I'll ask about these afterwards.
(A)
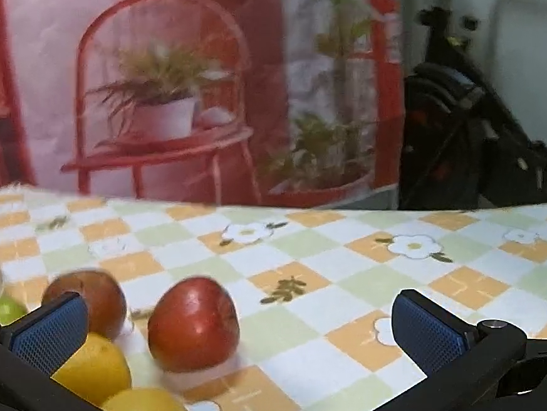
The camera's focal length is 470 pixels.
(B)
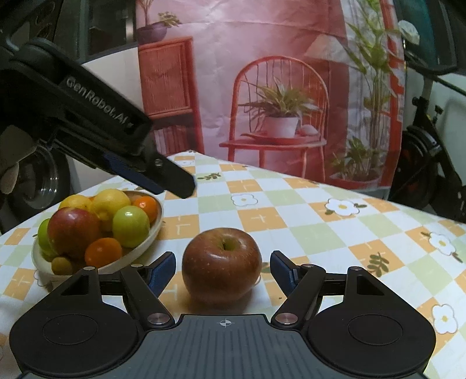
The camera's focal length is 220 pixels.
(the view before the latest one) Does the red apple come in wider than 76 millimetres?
No
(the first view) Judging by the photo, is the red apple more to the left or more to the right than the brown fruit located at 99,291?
Right
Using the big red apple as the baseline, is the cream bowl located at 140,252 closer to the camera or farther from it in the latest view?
Farther
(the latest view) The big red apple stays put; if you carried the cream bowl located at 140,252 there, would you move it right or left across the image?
Right
